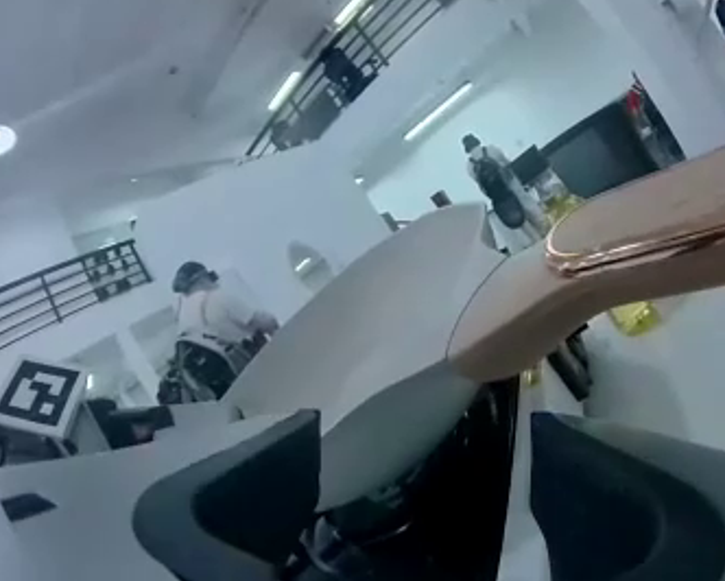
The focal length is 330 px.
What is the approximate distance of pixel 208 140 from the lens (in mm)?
6470

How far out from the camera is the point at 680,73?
521mm

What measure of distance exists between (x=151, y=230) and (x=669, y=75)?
17.520 feet

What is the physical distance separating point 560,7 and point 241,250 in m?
4.785

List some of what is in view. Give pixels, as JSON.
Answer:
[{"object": "stove", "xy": [435, 551]}]

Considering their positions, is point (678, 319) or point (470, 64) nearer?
point (678, 319)

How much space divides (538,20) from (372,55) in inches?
86.84

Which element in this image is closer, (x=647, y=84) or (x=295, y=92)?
(x=647, y=84)

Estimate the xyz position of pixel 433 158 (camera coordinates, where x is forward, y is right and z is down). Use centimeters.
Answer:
(428.5, 95.0, -184.0)

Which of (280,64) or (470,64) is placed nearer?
(470,64)

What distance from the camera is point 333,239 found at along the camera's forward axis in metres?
2.747

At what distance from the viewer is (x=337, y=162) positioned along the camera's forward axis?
8.329ft

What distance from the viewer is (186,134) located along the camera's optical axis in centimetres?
619.7

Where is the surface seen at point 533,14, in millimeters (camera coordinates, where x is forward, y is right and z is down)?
(2942, 2032, -3494)

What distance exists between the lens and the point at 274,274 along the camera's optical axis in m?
3.226

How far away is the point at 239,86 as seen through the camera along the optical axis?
618.8 centimetres

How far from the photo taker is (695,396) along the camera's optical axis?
0.490 ft

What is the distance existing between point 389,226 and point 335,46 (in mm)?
3053
